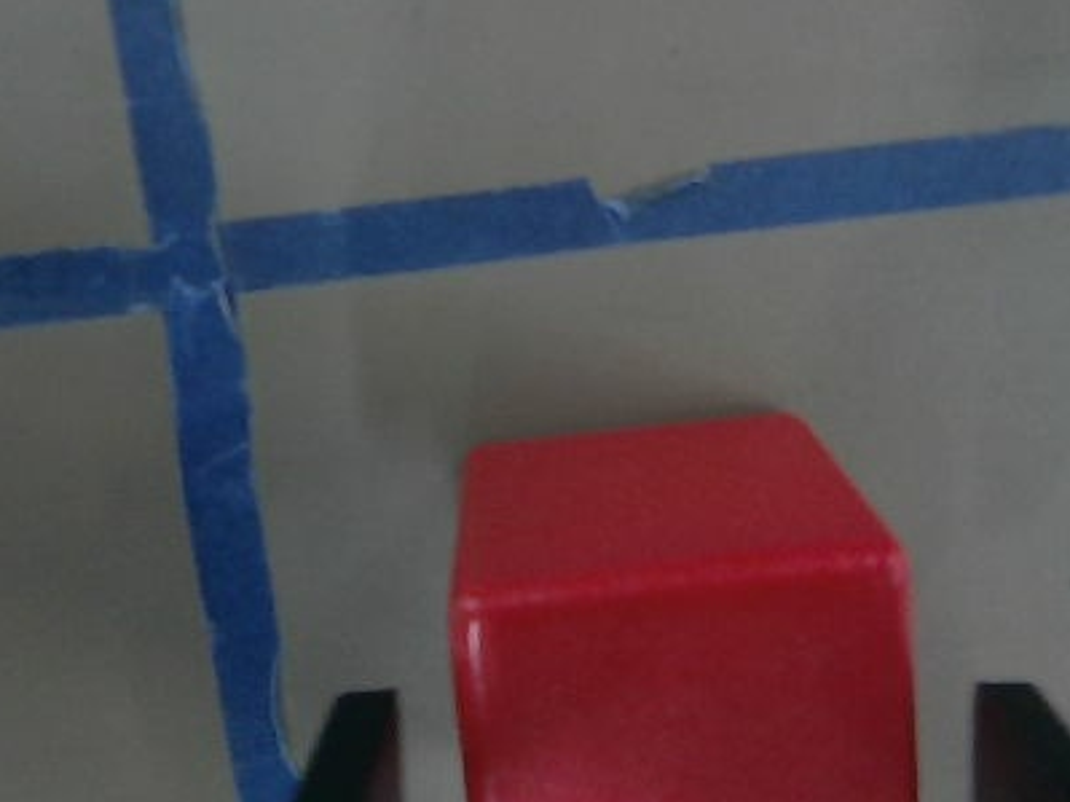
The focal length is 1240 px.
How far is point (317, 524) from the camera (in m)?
0.18
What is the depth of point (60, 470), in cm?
17.3
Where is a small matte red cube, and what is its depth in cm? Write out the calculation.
Position in the image: (679, 599)
Edge pixels: (456, 688), (911, 671)
Apparent size = √((911 − 456)² + (688 − 671)²) = 455 px
Real size ≈ 4.9 cm
Distance = focal length × real size / apparent size = 1240 × 4.9 / 455 = 13.4 cm
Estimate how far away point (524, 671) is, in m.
0.13
